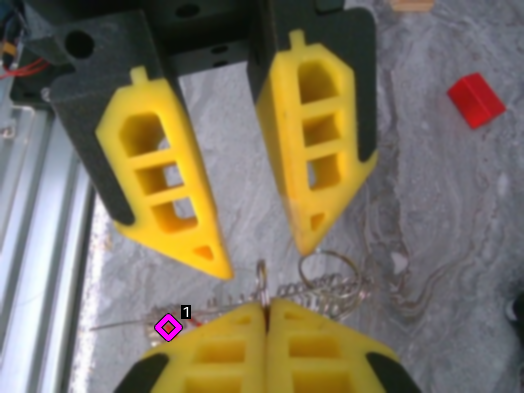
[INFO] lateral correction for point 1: left
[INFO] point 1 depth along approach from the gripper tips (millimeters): 122
